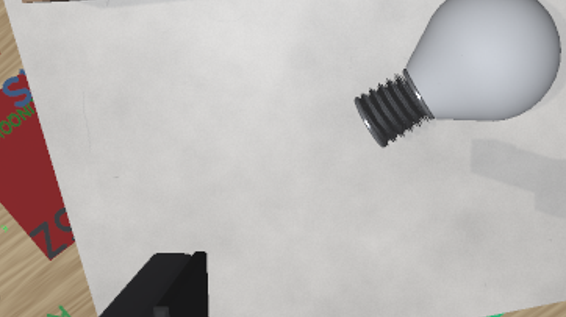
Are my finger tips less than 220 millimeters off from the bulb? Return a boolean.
true

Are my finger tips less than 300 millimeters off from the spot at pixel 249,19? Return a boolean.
true

